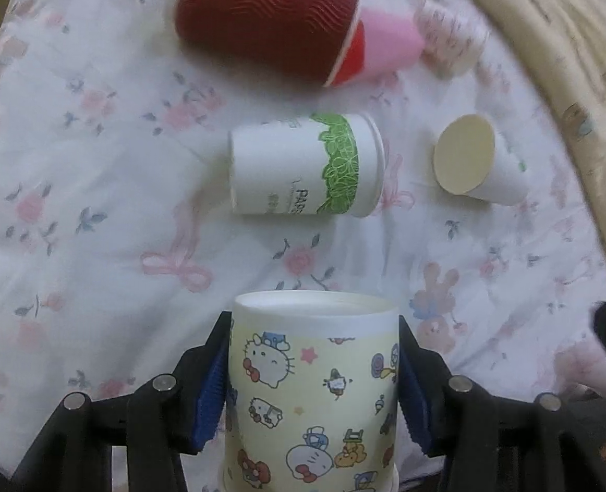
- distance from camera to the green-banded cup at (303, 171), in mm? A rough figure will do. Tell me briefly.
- In camera coordinates, the green-banded cup at (303, 171) has a depth of 169 mm.
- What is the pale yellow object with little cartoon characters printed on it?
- It is a cup with a cartoon print.
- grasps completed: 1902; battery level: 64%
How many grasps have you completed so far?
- 1902 grasps
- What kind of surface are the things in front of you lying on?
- They are lying on a white cloth with a pink floral pattern.
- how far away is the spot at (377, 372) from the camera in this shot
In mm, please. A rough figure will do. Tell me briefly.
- In camera coordinates, the spot at (377, 372) has a depth of 81 mm.
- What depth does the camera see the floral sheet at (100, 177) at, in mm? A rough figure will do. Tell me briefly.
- The distance between the lens and the floral sheet at (100, 177) is 180 mm.
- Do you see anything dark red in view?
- Yes, there is.
